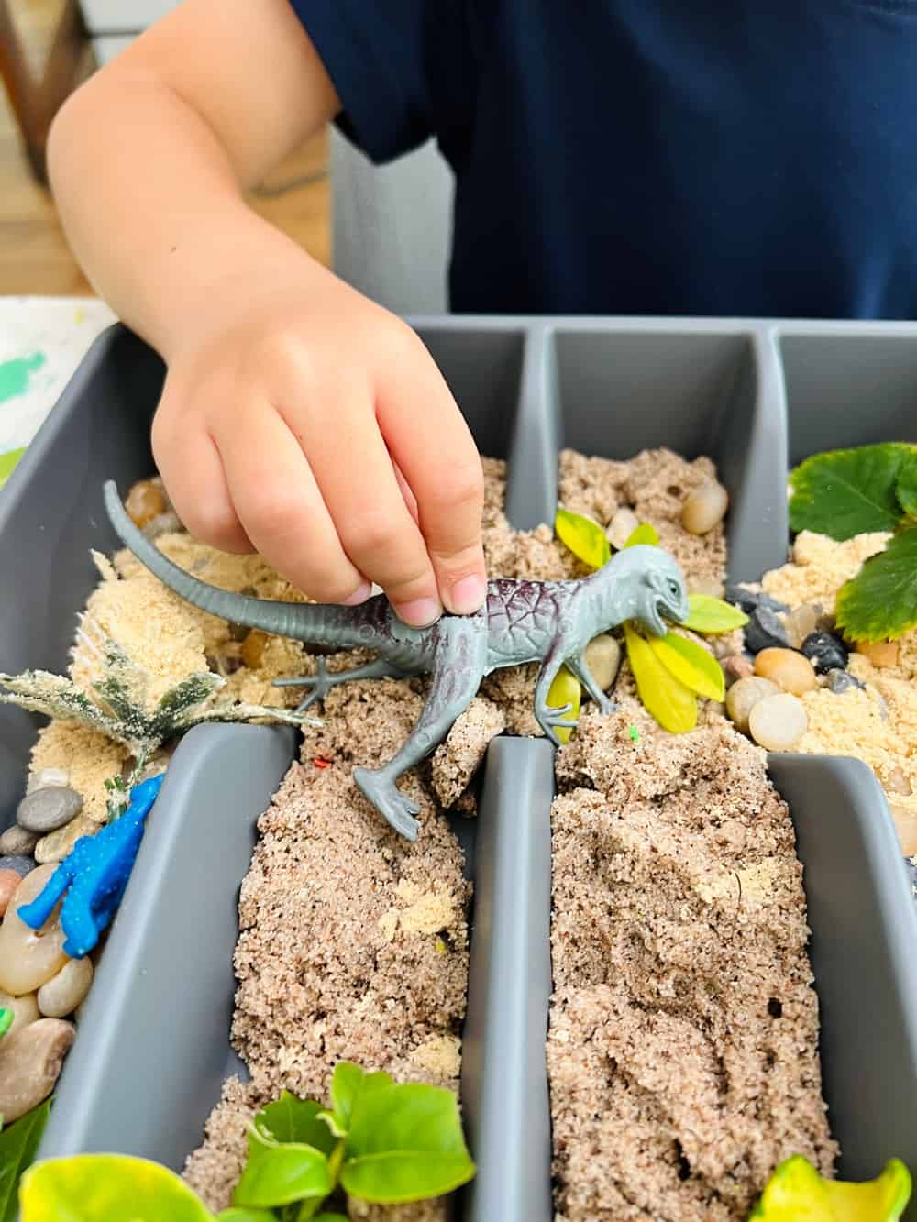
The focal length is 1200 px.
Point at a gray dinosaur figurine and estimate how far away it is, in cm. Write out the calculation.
Pixel: (447, 642)
Edge pixels: (125, 544), (678, 622)
Apparent size = √((678 − 125)² + (622 − 544)²) = 558 px
Physical size ≈ 12.9 cm
Depth = focal length × physical size ÷ apparent size = 1200 × 12.9 ÷ 558 = 27.7 cm
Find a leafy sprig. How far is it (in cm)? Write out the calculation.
Pixel: (651, 655)
Edge pixels: (568, 511), (695, 723)
Apparent size = √((695 − 568)² + (723 − 511)²) = 247 px
Physical size ≈ 5.9 cm
Depth = focal length × physical size ÷ apparent size = 1200 × 5.9 ÷ 247 = 28.7 cm
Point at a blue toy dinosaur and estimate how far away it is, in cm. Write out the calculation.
Pixel: (94, 876)
Edge pixels: (65, 952), (160, 776)
Apparent size = √((160 − 65)² + (952 − 776)²) = 200 px
Physical size ≈ 4.1 cm
Depth = focal length × physical size ÷ apparent size = 1200 × 4.1 ÷ 200 = 24.6 cm
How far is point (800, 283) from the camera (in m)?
0.367
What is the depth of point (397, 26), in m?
0.349
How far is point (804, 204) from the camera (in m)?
0.346
